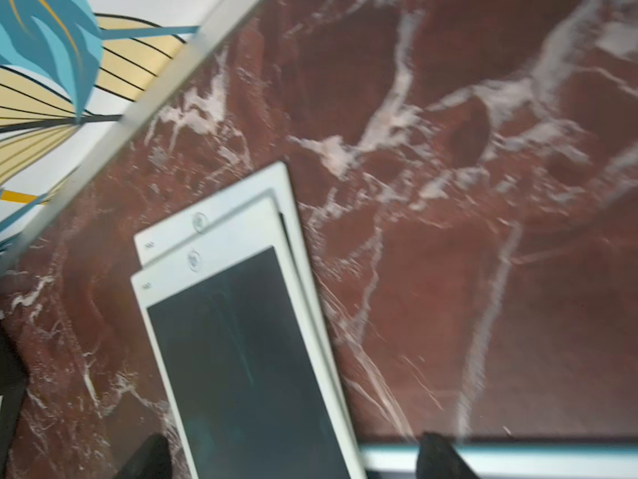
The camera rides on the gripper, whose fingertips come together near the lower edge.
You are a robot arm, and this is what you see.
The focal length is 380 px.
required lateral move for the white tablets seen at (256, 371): left
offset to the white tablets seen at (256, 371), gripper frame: 2.5 cm left, 10.0 cm down, 12.6 cm forward
